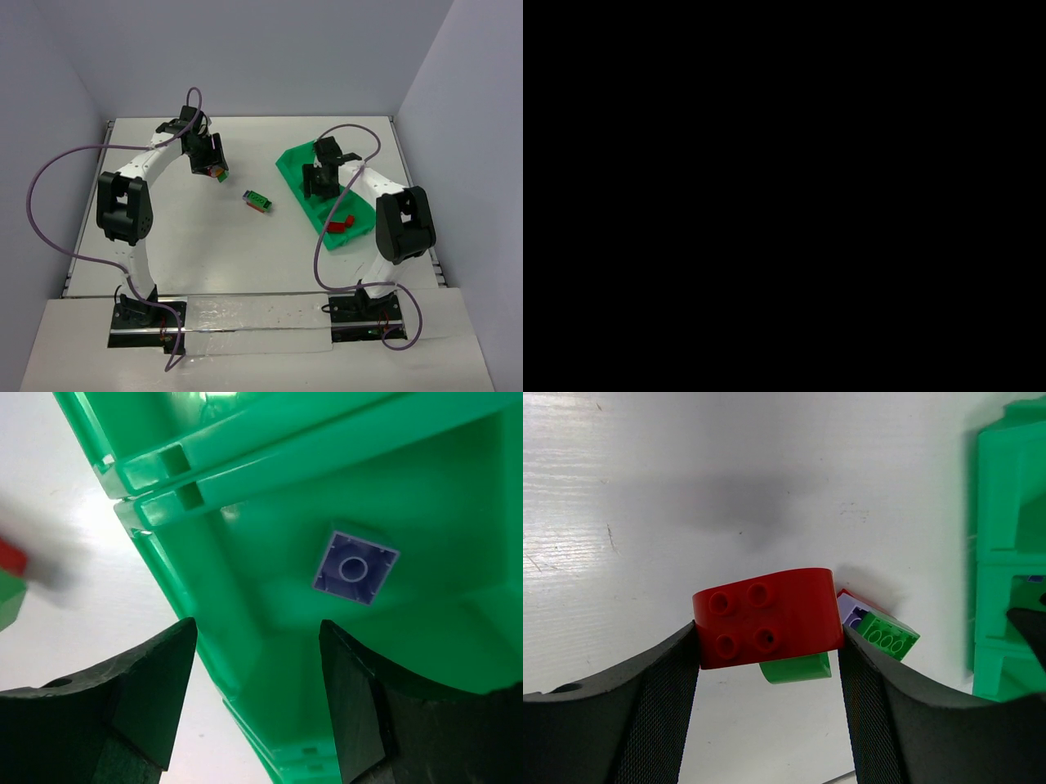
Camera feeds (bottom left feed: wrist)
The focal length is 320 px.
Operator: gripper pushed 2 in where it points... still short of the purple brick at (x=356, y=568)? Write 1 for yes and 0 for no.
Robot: 0
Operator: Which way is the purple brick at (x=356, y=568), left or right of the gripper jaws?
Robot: Right, that's it.
